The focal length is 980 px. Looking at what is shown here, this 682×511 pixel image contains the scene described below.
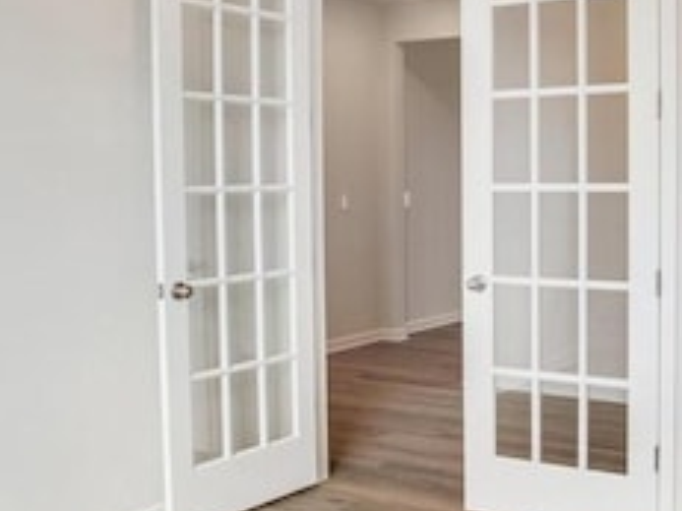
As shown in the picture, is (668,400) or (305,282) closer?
(668,400)

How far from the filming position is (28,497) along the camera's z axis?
338 centimetres

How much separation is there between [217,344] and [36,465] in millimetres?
765

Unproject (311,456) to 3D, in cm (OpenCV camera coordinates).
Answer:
(-11, 84, 417)

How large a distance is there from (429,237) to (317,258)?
4.20 metres

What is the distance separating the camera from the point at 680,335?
126 inches

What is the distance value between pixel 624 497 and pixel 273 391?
4.77 ft

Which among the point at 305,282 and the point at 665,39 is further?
the point at 305,282

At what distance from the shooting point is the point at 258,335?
13.0ft

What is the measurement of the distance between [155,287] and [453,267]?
5125 millimetres

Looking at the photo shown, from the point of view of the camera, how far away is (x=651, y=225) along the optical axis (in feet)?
10.6

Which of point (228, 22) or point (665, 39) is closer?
point (665, 39)

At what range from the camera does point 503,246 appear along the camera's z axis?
3.64 meters

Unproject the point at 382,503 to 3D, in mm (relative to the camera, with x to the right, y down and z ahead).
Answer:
(177, 989, 3941)

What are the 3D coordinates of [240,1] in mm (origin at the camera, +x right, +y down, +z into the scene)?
(-376, -985, 3845)

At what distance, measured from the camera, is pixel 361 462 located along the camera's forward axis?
4.54 m

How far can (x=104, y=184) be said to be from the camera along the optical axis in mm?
3551

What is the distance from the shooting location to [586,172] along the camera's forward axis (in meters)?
3.42

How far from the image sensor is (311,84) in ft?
13.4

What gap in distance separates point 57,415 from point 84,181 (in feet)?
2.61

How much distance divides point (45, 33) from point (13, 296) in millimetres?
868
